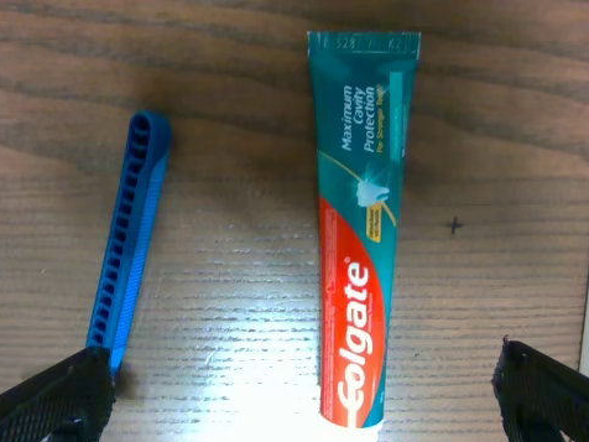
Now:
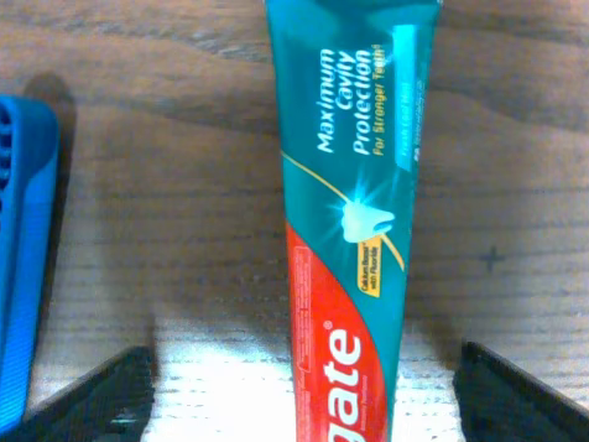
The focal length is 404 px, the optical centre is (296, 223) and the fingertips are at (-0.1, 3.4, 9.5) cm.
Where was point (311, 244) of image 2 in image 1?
[336, 207]
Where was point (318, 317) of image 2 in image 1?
[341, 255]
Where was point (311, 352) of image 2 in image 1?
[335, 278]
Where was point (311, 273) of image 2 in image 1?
[336, 226]
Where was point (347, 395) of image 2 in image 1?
[359, 307]
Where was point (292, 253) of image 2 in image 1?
[324, 214]
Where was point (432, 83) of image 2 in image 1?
[413, 109]
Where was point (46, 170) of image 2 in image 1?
[162, 160]
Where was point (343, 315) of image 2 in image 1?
[357, 253]
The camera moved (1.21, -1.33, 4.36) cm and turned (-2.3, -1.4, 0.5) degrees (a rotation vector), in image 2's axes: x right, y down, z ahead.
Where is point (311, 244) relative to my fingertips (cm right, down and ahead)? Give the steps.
Match in image 1: (336, 207)
Lens distortion: small
Corrected for the turn = (336, 207) rotated by (2.3, 1.4, -0.5) degrees = (346, 190)
Disparity in y = 190 - 244 = -54 px
Pixels from centre = 190 - 223 = -33 px
Depth = (focal length · move down - pixels from centre · move ahead) / disparity = (404 · (-1.33) - (-33) · 4.36) / (-54) = (-537.32 - (-143.88)) / (-54) = -393.44 / (-54) = 7.3 cm
Right of the camera = (x - centre x) · depth / focal length = (311 - 296) · 7.3 / 404 = 0.3 cm
Down from the camera = (y - centre y) · depth / focal length = (244 - 223) · 7.3 / 404 = 0.4 cm
From the fingertips = (right, down, depth) - fingertips = (0.3, 0.4, 7.3) - (-0.1, 3.4, 9.5) = (0.4, -3.0, -2.2) cm
Between the fingers? no
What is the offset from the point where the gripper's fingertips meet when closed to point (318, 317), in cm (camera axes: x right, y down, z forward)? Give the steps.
Match in image 1: (341, 255)
Lens distortion: small
Corrected for the turn = (341, 255) rotated by (2.3, 1.4, -0.5) degrees = (351, 238)
Disparity in y = 238 - 317 = -79 px
Pixels from centre = 238 - 223 = 15 px
Depth = (focal length · move down - pixels from centre · move ahead) / disparity = (404 · (-1.33) - 15 · 4.36) / (-79) = (-537.32 - 65.4) / (-79) = -602.72 / (-79) = 7.6 cm
Right of the camera = (x - centre x) · depth / focal length = (318 - 296) · 7.6 / 404 = 0.4 cm
Down from the camera = (y - centre y) · depth / focal length = (317 - 223) · 7.6 / 404 = 1.8 cm
From the fingertips = (right, down, depth) - fingertips = (0.4, 1.8, 7.6) - (-0.1, 3.4, 9.5) = (0.5, -1.6, -1.9) cm
Between the fingers? no
